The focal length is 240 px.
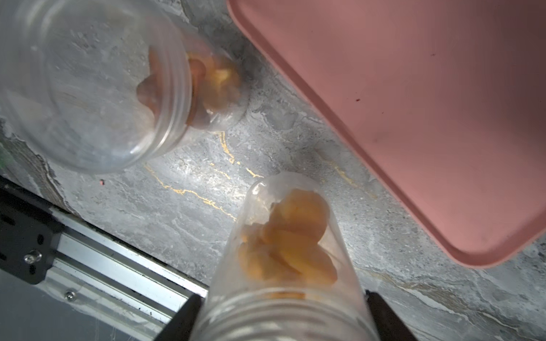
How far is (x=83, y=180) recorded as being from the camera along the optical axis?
24.0 centimetres

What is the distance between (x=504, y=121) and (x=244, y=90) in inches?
8.14

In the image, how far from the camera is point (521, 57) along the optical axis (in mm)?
170

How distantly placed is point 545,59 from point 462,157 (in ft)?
0.28

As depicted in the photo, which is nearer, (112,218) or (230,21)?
(230,21)

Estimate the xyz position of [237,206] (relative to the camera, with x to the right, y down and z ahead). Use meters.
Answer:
(-0.033, 0.031, 0.225)

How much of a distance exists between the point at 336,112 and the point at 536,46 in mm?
149

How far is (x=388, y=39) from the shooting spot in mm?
179

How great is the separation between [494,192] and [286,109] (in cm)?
18.4

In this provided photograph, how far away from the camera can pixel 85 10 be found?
8.7 cm

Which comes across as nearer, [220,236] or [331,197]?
[331,197]

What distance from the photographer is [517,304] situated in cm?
20.9

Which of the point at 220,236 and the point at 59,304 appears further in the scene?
the point at 59,304

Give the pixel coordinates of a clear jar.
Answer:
(282, 319)

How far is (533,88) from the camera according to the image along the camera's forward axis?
17.3cm

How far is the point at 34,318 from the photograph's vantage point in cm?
27.5

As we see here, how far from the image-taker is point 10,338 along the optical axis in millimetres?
285

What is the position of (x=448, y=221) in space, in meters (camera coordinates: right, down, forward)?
(0.151, 0.041, 0.200)

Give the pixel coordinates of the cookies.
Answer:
[287,247]
